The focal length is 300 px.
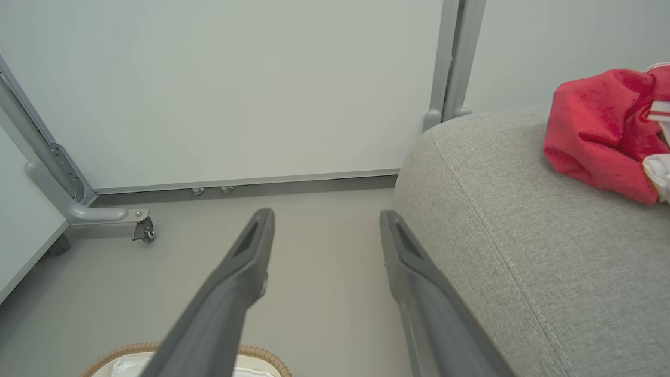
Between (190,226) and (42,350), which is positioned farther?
(190,226)

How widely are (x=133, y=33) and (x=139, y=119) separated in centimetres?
19.7

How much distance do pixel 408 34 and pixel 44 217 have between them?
2.985ft

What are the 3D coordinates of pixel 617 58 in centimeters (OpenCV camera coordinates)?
(59.7, -27.4, 63.1)

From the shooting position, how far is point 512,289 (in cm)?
23.2

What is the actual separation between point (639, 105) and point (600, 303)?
0.559ft

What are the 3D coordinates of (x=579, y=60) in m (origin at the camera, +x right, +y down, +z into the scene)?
(0.514, -0.270, 0.635)

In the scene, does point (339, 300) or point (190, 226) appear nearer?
point (339, 300)

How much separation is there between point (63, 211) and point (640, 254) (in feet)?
3.27

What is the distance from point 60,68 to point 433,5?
798 mm

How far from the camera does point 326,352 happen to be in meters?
0.50

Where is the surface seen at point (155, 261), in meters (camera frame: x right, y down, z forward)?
(-0.434, 0.178, 0.681)

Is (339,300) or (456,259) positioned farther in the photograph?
(339,300)

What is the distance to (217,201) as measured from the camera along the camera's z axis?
845mm

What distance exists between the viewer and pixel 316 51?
608 millimetres

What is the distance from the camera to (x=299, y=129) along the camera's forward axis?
71.1 cm

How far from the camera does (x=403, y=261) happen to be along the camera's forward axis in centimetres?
8.7

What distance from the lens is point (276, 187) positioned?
34.72 inches

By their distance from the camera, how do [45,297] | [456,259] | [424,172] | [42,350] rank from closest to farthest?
[456,259] → [424,172] → [42,350] → [45,297]

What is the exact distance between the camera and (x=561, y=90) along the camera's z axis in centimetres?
28.5

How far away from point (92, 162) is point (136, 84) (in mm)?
288

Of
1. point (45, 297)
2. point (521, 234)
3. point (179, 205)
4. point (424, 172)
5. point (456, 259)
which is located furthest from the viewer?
point (179, 205)

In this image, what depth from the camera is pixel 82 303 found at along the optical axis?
0.60 meters
